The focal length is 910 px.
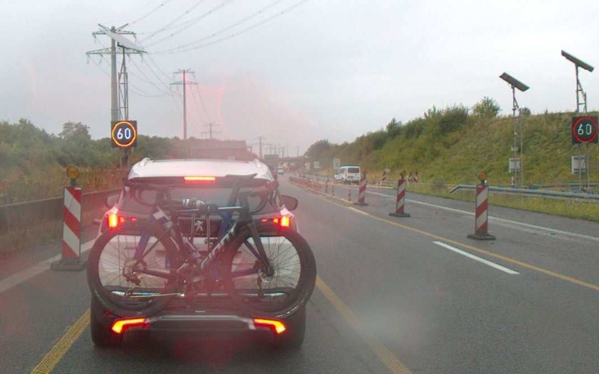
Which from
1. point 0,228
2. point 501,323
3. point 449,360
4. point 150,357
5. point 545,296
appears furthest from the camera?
point 0,228

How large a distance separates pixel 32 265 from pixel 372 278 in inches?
203

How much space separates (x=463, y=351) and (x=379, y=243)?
36.6ft

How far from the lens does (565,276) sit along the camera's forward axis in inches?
525

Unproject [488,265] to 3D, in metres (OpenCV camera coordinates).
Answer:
(3.02, 1.21, 14.89)

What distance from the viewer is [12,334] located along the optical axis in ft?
26.7

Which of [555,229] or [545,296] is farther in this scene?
[555,229]

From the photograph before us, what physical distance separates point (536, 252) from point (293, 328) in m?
11.9

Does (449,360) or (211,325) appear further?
(449,360)

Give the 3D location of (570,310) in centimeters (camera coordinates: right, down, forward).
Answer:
(290, 127, 1006)

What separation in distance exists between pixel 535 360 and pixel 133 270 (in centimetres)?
338

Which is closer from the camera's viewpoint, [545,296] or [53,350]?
[53,350]

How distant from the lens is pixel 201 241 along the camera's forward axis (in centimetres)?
702

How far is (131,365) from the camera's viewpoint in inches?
244

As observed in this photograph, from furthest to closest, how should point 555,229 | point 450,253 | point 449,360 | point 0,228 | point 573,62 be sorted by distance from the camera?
point 573,62 → point 555,229 → point 450,253 → point 0,228 → point 449,360

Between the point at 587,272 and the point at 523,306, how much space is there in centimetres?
422

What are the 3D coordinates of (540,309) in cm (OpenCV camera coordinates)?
(266, 129, 1033)

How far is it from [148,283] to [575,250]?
1260cm

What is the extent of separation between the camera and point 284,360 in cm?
646

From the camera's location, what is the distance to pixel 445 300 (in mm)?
10754

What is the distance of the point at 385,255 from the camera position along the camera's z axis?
53.8 feet

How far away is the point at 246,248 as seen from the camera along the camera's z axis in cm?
712

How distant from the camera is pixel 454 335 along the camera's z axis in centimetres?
866
